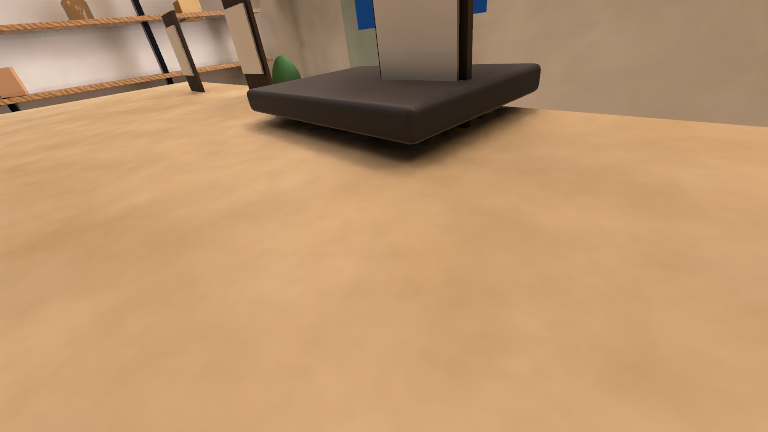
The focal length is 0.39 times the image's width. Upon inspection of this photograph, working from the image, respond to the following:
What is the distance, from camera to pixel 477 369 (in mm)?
132

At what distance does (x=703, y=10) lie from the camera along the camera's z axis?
63.08 inches

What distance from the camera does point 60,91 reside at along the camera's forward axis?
274.1cm

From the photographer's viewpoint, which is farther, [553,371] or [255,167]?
[255,167]

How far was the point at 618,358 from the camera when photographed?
0.129 m

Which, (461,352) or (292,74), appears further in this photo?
(292,74)

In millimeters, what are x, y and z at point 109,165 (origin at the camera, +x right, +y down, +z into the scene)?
(-407, -75, 466)

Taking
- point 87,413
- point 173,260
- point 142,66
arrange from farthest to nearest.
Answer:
point 142,66 → point 173,260 → point 87,413

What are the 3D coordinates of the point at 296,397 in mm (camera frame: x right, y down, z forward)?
(-36, 75, 130)

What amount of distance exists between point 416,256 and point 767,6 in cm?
237.9

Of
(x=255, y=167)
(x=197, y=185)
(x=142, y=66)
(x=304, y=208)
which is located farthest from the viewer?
(x=142, y=66)

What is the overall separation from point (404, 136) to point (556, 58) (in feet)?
7.886

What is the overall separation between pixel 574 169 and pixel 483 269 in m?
0.165

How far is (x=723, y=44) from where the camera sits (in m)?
1.601

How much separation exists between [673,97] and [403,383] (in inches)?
97.99

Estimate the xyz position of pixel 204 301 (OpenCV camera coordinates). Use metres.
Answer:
(-0.107, 0.051, 0.187)

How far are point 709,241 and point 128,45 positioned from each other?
443.5cm

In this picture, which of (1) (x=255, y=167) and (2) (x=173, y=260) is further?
(1) (x=255, y=167)

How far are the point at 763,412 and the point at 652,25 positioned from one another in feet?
7.960

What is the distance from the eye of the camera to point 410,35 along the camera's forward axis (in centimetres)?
41.5

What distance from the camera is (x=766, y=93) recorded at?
5.140 feet

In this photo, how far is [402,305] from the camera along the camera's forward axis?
0.167 metres

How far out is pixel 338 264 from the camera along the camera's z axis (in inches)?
7.99
